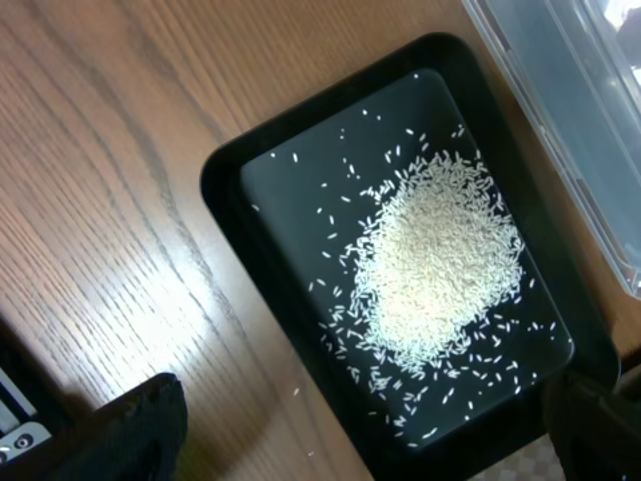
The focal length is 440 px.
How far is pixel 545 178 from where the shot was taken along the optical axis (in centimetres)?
30.1

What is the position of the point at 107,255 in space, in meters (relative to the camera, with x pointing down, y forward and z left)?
(0.010, 0.309, 0.143)

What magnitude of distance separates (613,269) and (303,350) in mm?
241

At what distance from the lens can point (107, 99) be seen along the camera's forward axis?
297mm

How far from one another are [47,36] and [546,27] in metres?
0.308

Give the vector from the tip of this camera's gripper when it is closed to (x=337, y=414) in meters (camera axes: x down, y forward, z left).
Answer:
(0.089, 0.210, -0.004)

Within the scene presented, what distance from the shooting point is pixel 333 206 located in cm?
30.1

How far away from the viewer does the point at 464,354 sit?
1.027ft

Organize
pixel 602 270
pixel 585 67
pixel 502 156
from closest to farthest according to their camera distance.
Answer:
pixel 585 67 → pixel 502 156 → pixel 602 270

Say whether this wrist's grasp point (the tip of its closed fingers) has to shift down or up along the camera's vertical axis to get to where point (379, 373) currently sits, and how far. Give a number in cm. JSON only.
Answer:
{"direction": "down", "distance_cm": 6.3}

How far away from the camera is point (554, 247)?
289 millimetres

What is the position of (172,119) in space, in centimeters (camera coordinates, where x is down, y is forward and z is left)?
(-8.0, 29.8, 9.7)

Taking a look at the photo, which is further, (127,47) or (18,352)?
(18,352)

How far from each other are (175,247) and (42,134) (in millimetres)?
112

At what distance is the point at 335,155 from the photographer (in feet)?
0.975

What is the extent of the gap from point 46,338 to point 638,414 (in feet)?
1.144

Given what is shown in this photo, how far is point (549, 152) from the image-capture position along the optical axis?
0.298 metres

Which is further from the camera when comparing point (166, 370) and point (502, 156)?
point (166, 370)

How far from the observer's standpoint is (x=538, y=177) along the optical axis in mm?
301

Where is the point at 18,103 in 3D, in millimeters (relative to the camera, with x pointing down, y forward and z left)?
(-89, 298, 194)

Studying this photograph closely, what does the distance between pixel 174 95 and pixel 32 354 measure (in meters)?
0.203

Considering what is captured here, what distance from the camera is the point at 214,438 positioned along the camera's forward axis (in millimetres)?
323

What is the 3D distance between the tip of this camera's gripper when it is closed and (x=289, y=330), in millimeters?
210

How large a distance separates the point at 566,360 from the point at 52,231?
1.248 feet

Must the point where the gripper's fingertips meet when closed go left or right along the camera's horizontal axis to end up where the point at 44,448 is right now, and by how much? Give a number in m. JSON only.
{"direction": "left", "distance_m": 0.050}

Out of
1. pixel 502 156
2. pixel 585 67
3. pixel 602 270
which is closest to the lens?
pixel 585 67
